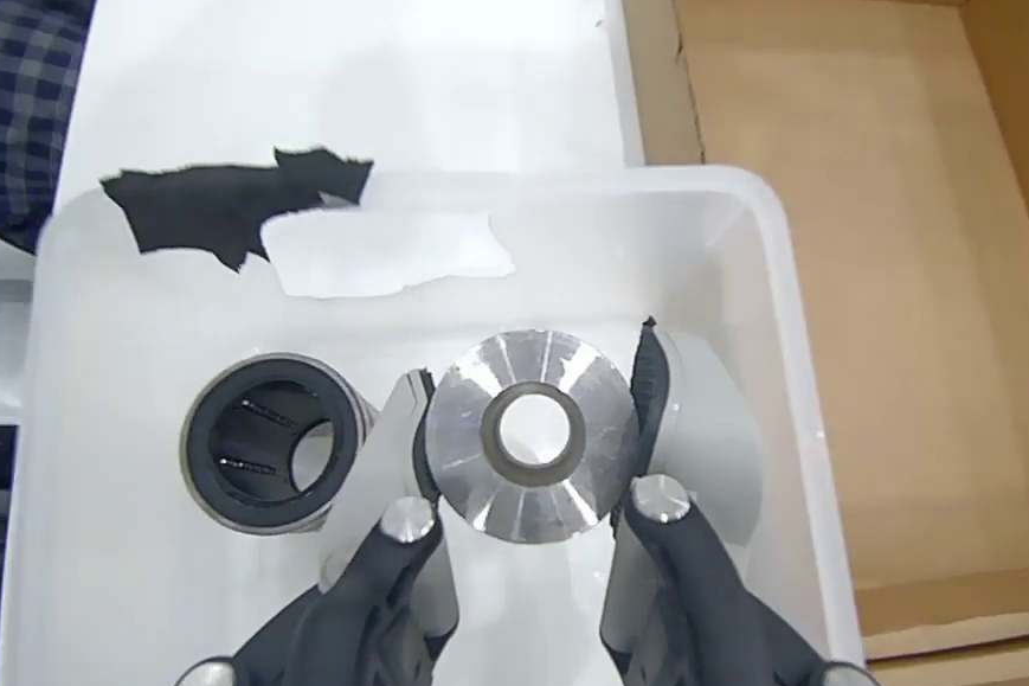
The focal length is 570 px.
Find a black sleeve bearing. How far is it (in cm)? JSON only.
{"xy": [272, 450], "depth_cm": 19.8}
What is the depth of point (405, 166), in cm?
25.8
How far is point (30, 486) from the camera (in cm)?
12.8
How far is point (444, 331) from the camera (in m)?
0.234
